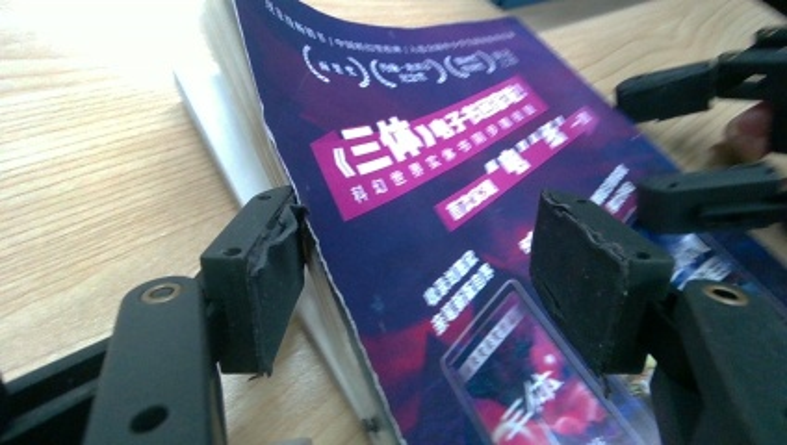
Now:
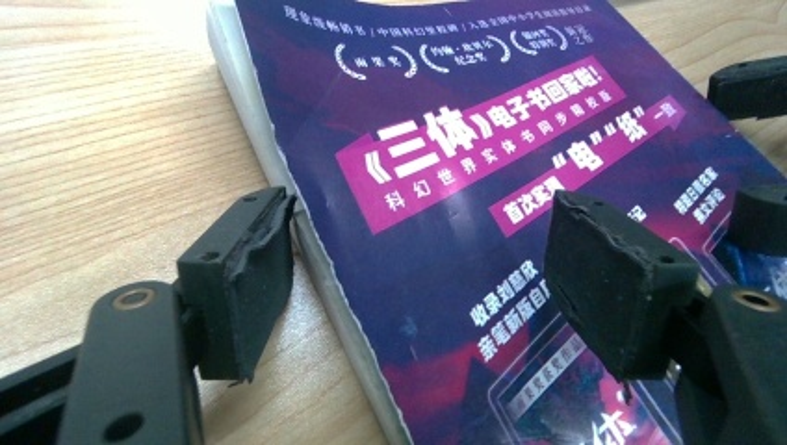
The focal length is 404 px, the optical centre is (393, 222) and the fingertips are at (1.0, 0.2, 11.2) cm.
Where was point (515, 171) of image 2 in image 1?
[454, 175]
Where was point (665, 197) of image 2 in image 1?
[584, 192]
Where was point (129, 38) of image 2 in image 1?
[99, 82]
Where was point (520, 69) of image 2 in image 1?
[455, 89]
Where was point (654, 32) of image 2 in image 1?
[572, 51]
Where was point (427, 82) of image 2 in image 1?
[378, 94]
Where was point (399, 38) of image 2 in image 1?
[354, 50]
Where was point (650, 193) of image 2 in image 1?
[571, 189]
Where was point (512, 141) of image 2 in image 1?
[452, 150]
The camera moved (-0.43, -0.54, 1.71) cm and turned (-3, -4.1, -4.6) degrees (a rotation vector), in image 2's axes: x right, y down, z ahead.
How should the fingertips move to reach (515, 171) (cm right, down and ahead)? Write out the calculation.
Match in image 1: (454, 175)
Lens distortion: small
Corrected for the turn = (454, 175) rotated by (3, 4.1, 4.6) degrees = (489, 159)
Disparity in x = 489 - 515 = -26 px
Pixels from centre = 489 - 393 = 96 px
Depth = (focal length × move right - pixels from centre × move ahead) / disparity = (404 × (-0.43) - 96 × 1.71) / (-26) = (-173.72 - 164.16) / (-26) = -337.88 / (-26) = 13.0 cm
Right of the camera = (x - centre x) × depth / focal length = (515 - 393) × 13.0 / 404 = 3.9 cm
Down from the camera = (y - centre y) × depth / focal length = (171 - 222) × 13.0 / 404 = -1.6 cm
Offset = (right, down, depth) - fingertips = (3.9, -1.6, 13.0) - (1.0, 0.2, 11.2) = (2.9, -1.8, 1.8) cm
Between the fingers? no
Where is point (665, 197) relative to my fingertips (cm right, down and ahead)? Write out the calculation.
Match in image 1: (584, 192)
Lens distortion: small
Corrected for the turn = (584, 192) rotated by (3, 4.1, 4.6) degrees = (624, 186)
Disparity in x = 624 - 665 = -41 px
Pixels from centre = 624 - 393 = 231 px
Depth = (focal length × move right - pixels from centre × move ahead) / disparity = (404 × (-0.43) - 231 × 1.71) / (-41) = (-173.72 - 395.01) / (-41) = -568.73 / (-41) = 13.9 cm
Right of the camera = (x - centre x) × depth / focal length = (665 - 393) × 13.9 / 404 = 9.4 cm
Down from the camera = (y - centre y) × depth / focal length = (197 - 222) × 13.9 / 404 = -0.9 cm
Offset = (right, down, depth) - fingertips = (9.4, -0.9, 13.9) - (1.0, 0.2, 11.2) = (8.4, -1.1, 2.7) cm
Between the fingers? no
